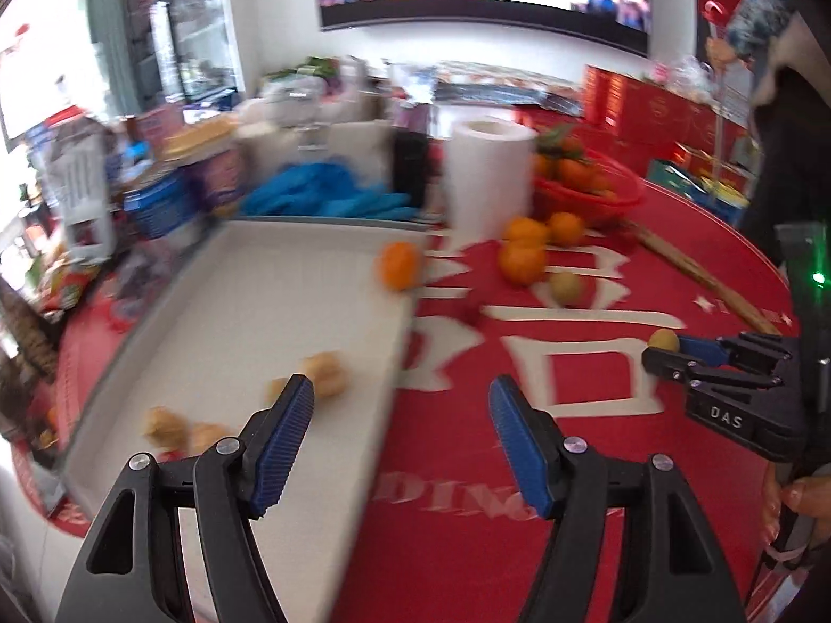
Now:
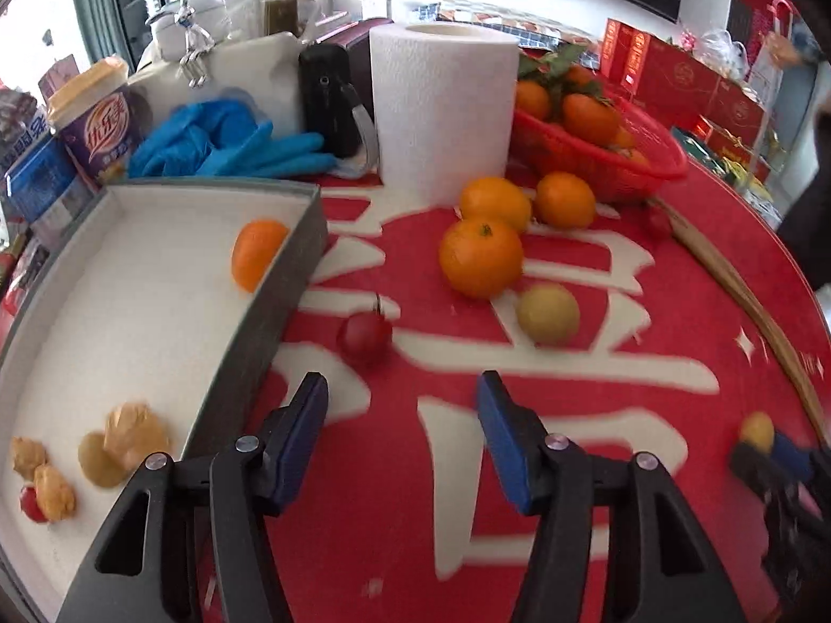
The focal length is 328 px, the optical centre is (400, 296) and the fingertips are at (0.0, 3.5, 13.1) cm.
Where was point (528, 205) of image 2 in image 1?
[545, 232]
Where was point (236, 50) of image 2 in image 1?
[346, 128]
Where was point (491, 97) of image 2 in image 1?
[520, 169]
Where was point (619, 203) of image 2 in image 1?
[599, 227]
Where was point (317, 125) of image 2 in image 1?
[403, 187]
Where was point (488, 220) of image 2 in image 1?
[526, 243]
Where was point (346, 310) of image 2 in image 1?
[450, 296]
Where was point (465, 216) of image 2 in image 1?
[510, 241]
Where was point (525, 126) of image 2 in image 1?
[537, 184]
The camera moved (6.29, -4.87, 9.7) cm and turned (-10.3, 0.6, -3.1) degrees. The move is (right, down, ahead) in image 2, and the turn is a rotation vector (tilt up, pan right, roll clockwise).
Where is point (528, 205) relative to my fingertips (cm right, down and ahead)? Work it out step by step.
Match in image 1: (545, 232)
Lens distortion: small
Corrected for the turn = (545, 232) rotated by (10.3, -0.6, 3.1) degrees = (553, 177)
Disparity in y = 177 - 205 = -28 px
Pixels from centre = 177 - 296 = -119 px
Depth = (focal length * move down - pixels from centre * move ahead) / disparity = (328 * (-4.87) - (-119) * 9.7) / (-28) = (-1597.36 - (-1154.3)) / (-28) = -443.06 / (-28) = 15.8 cm
Right of the camera ~ 6.8 cm
Down from the camera ~ -4.8 cm
Offset = (right, down, depth) - fingertips = (6.8, -4.8, 15.8) - (0.0, 3.5, 13.1) = (6.8, -8.3, 2.7) cm
Between the fingers? no
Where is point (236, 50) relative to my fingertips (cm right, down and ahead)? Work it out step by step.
Match in image 1: (346, 128)
Lens distortion: too large to triangulate
Depth by eye ~ 14.7 cm
Right of the camera ~ -10.6 cm
Down from the camera ~ -16.0 cm
Offset = (right, down, depth) - fingertips = (-10.6, -16.0, 14.7) - (0.0, 3.5, 13.1) = (-10.6, -19.5, 1.6) cm
Between the fingers? no
